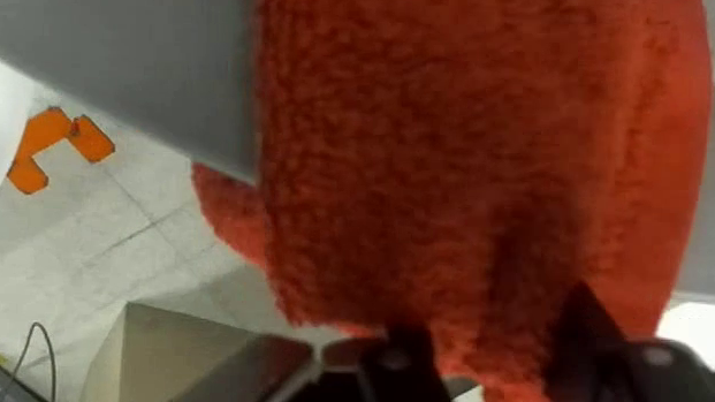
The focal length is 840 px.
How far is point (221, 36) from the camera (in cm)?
13.9
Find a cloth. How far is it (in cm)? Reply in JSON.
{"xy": [484, 67], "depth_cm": 13.7}
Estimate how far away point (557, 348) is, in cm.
14.1
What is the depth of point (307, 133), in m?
0.136
